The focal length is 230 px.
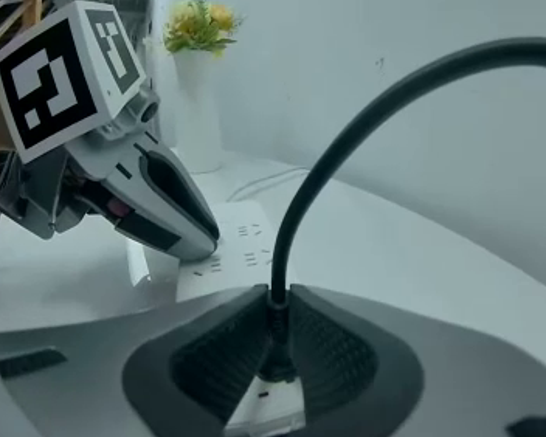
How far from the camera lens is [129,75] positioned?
0.392 ft

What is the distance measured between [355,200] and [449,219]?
5.66 inches

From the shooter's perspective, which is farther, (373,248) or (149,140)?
(373,248)

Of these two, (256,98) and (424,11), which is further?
(256,98)

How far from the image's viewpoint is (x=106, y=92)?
89 mm

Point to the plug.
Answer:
(275,363)

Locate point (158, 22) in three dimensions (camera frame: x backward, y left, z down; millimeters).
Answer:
(-1678, 1164, -1887)

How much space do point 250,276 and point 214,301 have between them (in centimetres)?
8.5

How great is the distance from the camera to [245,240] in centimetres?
22.7

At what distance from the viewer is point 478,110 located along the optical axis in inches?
8.54

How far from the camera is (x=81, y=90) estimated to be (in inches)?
3.21

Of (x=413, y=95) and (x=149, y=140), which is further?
(x=149, y=140)

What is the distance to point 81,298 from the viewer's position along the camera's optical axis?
18.8 centimetres

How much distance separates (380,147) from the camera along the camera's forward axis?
35.8 cm

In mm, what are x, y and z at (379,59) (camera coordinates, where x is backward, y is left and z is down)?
(-301, -174, -249)

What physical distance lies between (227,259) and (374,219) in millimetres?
216

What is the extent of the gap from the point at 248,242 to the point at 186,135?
31.8 centimetres

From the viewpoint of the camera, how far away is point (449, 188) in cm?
28.5
